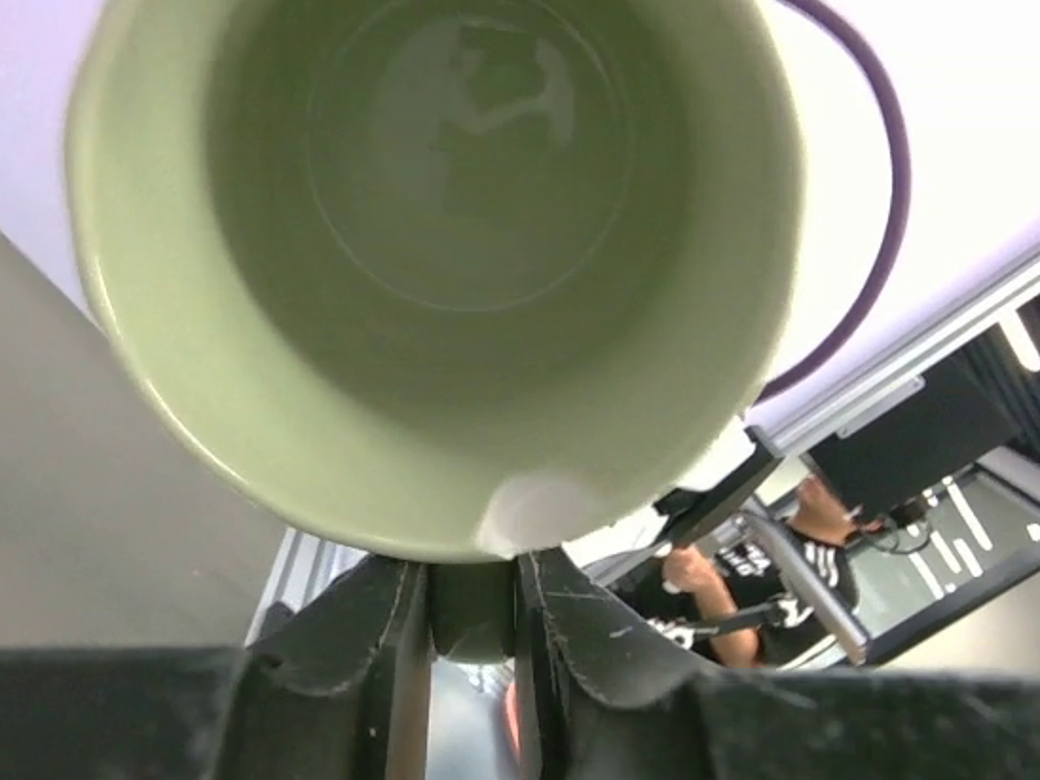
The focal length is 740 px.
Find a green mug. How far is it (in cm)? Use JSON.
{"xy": [439, 240], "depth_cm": 15.3}
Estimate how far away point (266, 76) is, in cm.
12.1
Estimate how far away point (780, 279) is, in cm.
9.4
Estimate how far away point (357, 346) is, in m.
0.14
